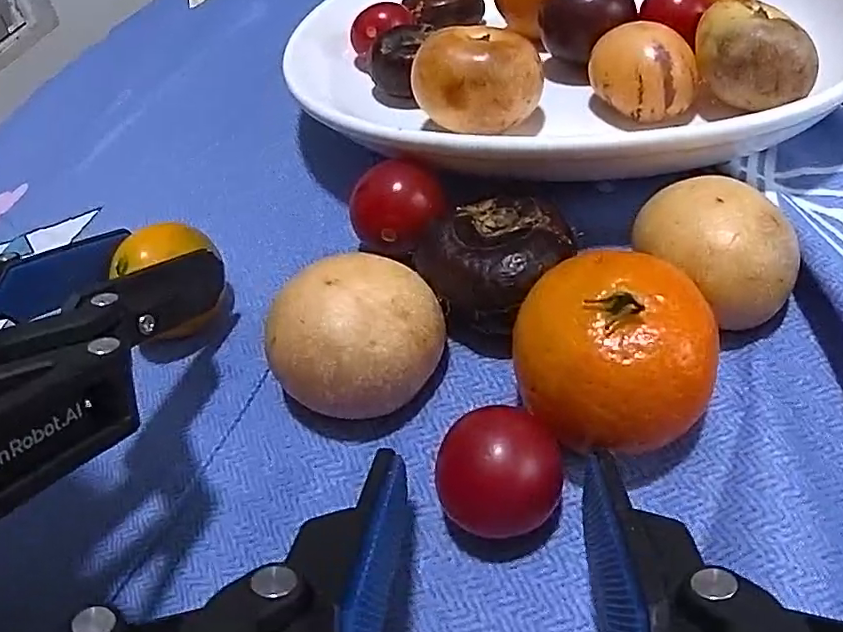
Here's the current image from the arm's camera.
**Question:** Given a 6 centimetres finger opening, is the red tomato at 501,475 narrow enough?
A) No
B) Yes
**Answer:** B

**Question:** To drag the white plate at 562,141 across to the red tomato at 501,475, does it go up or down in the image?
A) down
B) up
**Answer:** A

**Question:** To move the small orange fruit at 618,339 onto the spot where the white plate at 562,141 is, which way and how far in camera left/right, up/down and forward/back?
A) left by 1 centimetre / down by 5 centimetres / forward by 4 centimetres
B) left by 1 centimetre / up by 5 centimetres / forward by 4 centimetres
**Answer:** B

